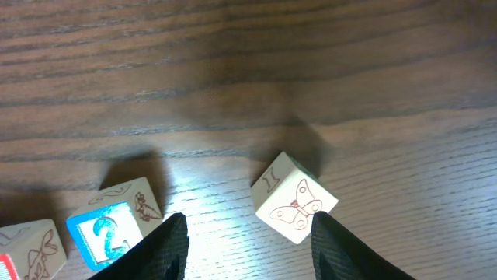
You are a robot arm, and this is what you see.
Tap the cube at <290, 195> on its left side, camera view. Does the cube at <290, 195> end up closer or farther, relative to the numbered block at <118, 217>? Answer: Farther.
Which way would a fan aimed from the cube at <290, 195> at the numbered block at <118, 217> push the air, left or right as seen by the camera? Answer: Left.
